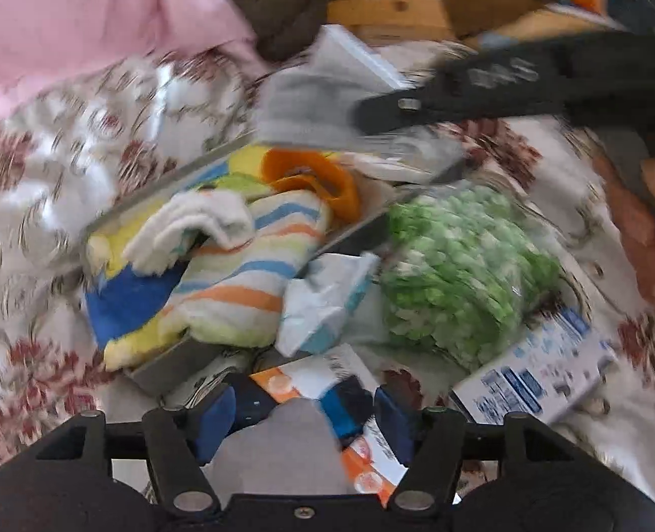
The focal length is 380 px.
Query: Which of the blue-printed box @ 542,373 and the grey tray @ 180,363 is the camera farther from?
Result: the grey tray
Query: Give me the depth of the spot at 397,192.
Result: approximately 30 centimeters
Query: Is the striped towel @ 245,276 more distant from the camera than 15 centimeters? (yes/no)
Result: yes
Query: Of the spot at 285,83 and the floral bedspread @ 23,196, which has the smaller depth?
Result: the spot at 285,83
Query: As seen in the photo, which lies farther from the camera: the white tissue pack @ 326,296 or the white cloth @ 195,226?
Result: the white cloth
